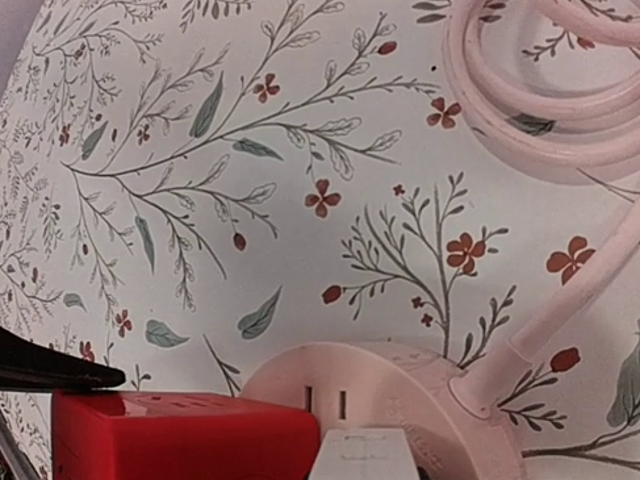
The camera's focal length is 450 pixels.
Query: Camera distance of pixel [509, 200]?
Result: around 133 millimetres
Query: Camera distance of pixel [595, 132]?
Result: around 121 millimetres
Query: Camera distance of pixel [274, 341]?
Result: around 170 millimetres
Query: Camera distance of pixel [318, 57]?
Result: around 180 millimetres
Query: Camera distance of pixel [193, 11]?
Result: around 234 millimetres
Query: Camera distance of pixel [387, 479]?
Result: around 75 millimetres
